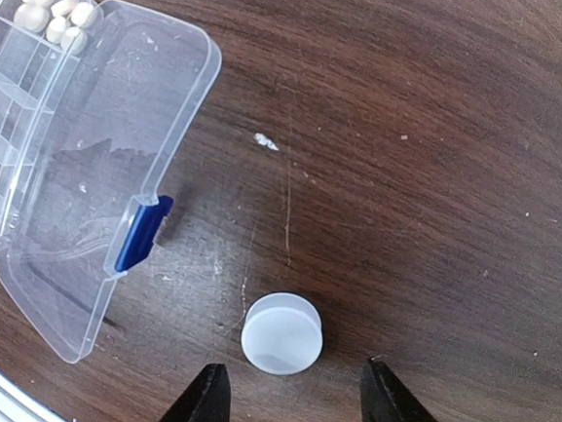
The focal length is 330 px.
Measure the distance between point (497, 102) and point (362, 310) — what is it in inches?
3.84

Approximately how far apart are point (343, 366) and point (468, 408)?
0.074 metres

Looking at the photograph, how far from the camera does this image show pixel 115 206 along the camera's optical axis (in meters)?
0.118

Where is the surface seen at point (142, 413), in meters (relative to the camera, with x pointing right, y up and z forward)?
(-0.068, -0.099, 0.131)

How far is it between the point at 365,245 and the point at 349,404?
7.3 centimetres

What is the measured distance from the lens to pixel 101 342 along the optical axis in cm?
12.6

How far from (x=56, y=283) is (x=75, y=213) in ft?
0.116

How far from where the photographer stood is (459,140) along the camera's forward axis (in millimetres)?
109

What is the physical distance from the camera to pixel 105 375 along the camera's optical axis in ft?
0.423

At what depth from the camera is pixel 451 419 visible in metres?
0.124

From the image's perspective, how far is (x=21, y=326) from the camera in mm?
129

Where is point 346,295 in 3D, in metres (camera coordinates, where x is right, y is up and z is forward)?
(0.024, -0.031, 0.118)

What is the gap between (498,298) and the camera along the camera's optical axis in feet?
0.379

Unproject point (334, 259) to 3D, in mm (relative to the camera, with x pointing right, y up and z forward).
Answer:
(19, -17, 117)

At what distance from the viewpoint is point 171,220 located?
0.386ft

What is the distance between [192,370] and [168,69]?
0.121m

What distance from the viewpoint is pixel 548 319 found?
0.380 feet

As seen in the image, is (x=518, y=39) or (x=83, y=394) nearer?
(x=518, y=39)

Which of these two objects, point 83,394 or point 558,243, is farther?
point 83,394

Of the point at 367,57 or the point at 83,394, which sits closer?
the point at 367,57

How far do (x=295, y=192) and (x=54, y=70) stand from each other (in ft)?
0.379
